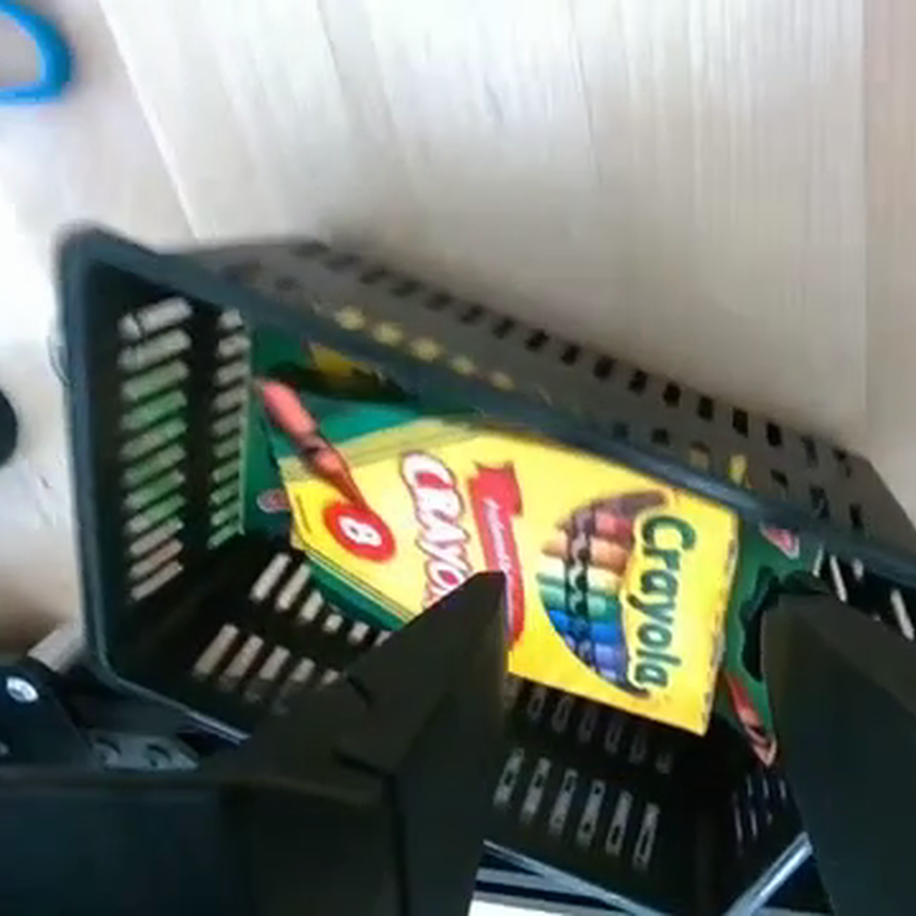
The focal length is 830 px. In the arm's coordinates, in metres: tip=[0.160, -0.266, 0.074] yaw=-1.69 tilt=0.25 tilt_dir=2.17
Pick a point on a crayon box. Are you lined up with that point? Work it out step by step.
Crayon box: pixel (494, 548)
Where the gripper would land: (669, 384)
Offset right in the picture: about -0.030 m
Offset up in the picture: about -0.022 m
Picture right, in the arm's axes = (cos(yaw), sin(yaw)) = (cos(-1.69), sin(-1.69)) = (-0.119, -0.993)
Picture up, in the arm's axes = (-sin(yaw), cos(yaw)) = (0.993, -0.119)
Move = offset right * picture right + offset up * picture up = -0.030 * (-0.119, -0.993) + (-0.022) * (0.993, -0.119) = (-0.018, 0.032) m
Goal = tip + move = (0.160, -0.266) + (-0.018, 0.032) = (0.142, -0.234) m
Length of the move = sqrt((-0.018)^2 + 0.032^2) = 0.037 m
Lined up (within 0.02 m)? 0.037 >= 0.02, so no
